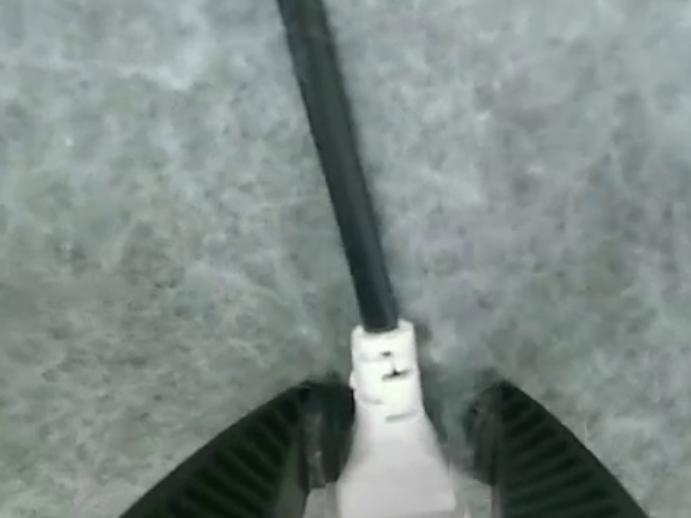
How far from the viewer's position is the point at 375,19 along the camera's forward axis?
91 millimetres

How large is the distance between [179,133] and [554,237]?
0.057 metres

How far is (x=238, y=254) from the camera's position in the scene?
10.4cm

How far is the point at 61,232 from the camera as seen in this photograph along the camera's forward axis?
3.93 inches

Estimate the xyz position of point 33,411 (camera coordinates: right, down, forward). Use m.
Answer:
(-0.049, 0.024, 0.113)

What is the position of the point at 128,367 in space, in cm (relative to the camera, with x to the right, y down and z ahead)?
(-3.4, 1.7, 11.1)

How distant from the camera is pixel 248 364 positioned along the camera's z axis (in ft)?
0.371

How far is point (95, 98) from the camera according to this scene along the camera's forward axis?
9.2cm

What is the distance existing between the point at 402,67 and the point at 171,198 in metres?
0.036

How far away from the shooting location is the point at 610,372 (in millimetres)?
121

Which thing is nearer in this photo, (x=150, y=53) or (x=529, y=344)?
(x=150, y=53)

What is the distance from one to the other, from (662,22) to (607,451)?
0.078 metres

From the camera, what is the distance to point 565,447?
10.1 cm

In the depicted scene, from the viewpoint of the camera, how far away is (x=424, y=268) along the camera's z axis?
10.8cm

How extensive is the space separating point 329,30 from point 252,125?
0.052 feet

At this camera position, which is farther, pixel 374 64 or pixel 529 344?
pixel 529 344

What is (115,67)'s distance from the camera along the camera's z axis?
91 millimetres

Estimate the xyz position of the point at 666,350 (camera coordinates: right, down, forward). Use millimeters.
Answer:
(56, 16, 119)

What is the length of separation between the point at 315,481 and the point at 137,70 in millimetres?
66

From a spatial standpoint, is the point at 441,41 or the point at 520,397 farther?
the point at 520,397

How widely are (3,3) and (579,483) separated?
95 mm
